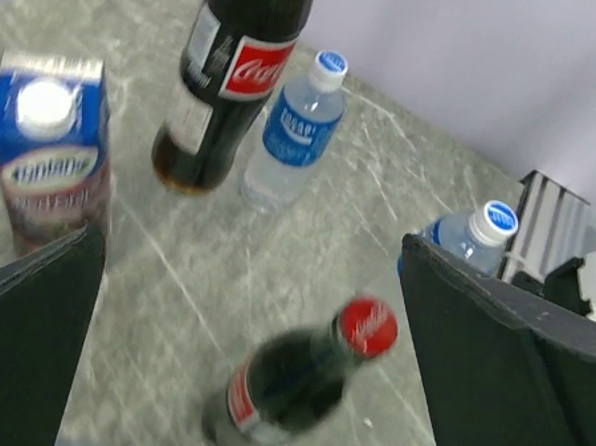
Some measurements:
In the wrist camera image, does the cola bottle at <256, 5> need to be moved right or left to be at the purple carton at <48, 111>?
Left

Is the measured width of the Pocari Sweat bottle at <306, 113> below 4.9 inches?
Yes

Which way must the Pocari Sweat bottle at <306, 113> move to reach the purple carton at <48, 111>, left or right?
Left

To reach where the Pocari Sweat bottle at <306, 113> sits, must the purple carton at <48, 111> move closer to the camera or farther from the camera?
Farther

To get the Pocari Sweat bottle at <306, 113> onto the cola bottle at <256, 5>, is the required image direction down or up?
Up

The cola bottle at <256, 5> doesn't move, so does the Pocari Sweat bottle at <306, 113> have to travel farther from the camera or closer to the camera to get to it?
Closer

